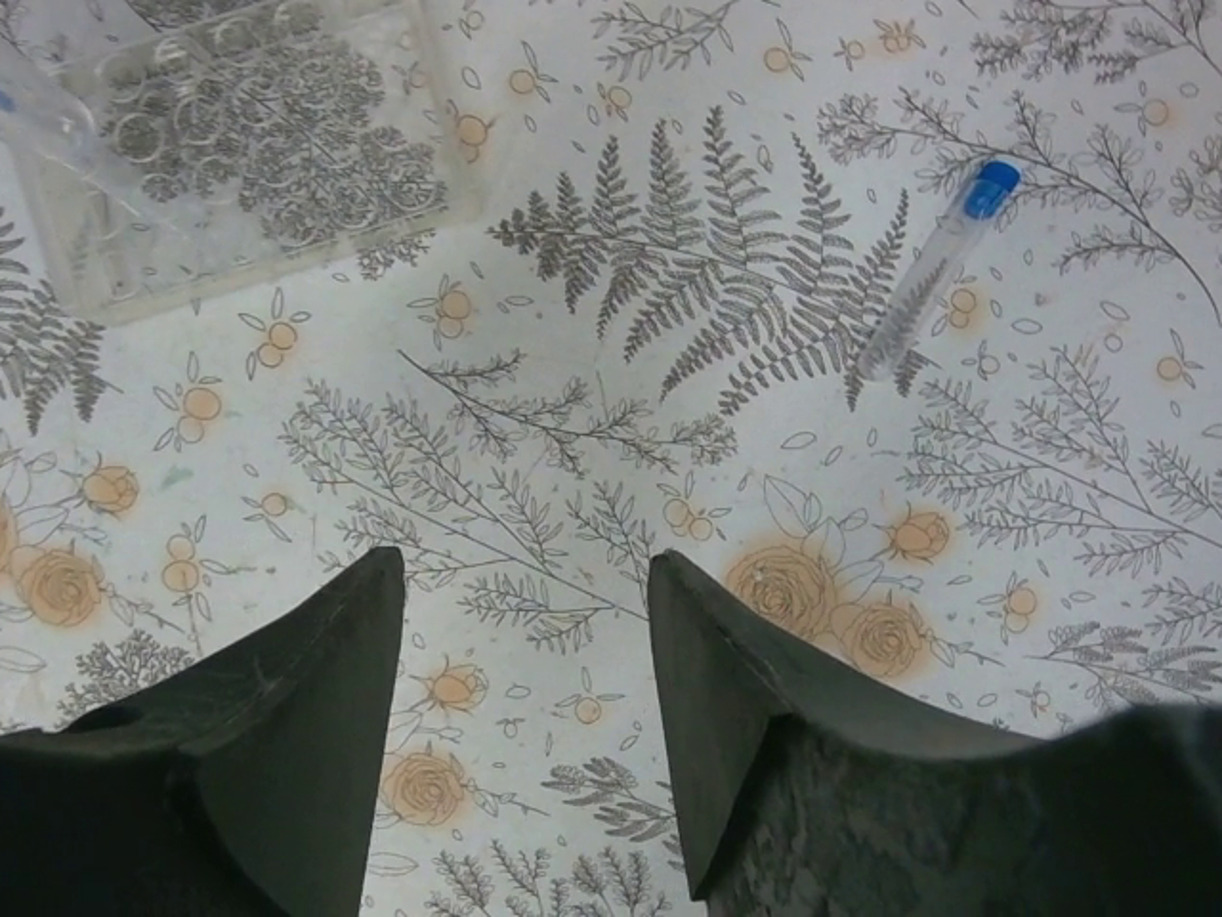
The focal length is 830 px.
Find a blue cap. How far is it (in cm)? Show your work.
Location: (995, 180)
Opposite edges: (974, 218), (1007, 162)
Size in pixels = sqrt((1007 - 974)**2 + (218 - 162)**2) = 65 px
True size ~ 2.1 cm
Depth = focal length * true size / size in pixels = 830 * 2.1 / 65 = 26.8 cm
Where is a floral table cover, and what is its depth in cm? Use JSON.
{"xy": [35, 497], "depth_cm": 28.8}
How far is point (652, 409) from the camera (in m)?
0.289
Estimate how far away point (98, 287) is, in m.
0.284
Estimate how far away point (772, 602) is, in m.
0.293
